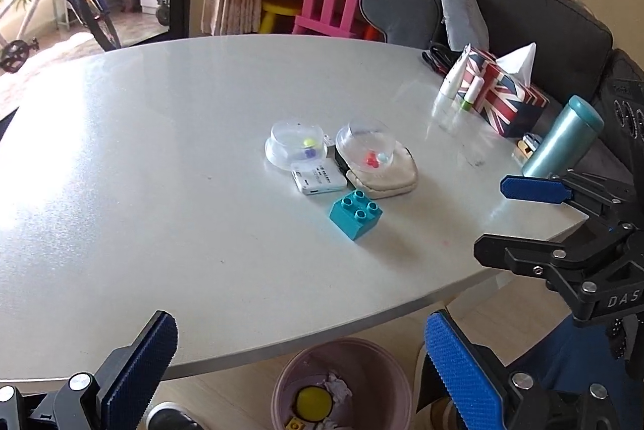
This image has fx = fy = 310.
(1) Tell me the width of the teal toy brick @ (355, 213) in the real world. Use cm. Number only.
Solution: 3.5
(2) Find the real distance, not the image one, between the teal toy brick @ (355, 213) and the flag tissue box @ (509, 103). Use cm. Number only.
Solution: 39.8
